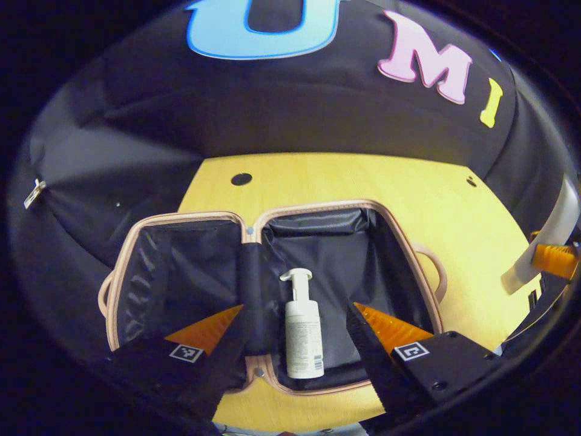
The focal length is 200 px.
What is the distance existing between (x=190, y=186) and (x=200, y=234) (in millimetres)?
250

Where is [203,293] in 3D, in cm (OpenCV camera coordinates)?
(-13.1, 12.7, 25.2)

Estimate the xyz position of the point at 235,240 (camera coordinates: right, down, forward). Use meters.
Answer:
(-0.089, 0.041, 0.304)

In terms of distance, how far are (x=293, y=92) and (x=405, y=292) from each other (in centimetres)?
54.3

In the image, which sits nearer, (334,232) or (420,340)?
(420,340)

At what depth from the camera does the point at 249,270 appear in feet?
0.827

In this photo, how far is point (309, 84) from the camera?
38.5cm

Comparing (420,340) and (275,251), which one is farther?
(275,251)

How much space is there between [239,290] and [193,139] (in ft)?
1.614

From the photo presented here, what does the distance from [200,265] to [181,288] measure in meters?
0.055

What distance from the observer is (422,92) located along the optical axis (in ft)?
1.175

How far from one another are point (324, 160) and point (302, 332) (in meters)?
0.521

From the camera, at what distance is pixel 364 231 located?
1.125ft

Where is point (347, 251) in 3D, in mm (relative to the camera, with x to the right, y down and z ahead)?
(97, 65, 320)

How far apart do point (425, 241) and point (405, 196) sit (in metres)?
0.161

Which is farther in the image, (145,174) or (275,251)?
(145,174)

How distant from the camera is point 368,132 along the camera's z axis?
52.6 centimetres

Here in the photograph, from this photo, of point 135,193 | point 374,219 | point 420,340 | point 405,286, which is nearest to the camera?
point 420,340

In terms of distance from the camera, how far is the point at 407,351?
56 millimetres

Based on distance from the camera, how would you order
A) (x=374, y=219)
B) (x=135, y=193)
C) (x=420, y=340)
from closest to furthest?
(x=420, y=340)
(x=374, y=219)
(x=135, y=193)

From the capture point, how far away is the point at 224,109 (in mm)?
416

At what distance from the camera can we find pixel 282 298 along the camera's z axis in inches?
10.39

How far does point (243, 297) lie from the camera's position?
0.757 ft
